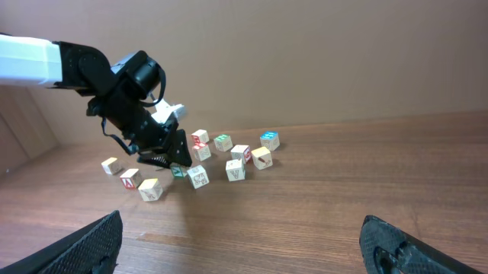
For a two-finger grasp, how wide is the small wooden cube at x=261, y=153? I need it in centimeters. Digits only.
3.6
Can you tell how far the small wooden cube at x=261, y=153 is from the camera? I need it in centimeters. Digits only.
47.1
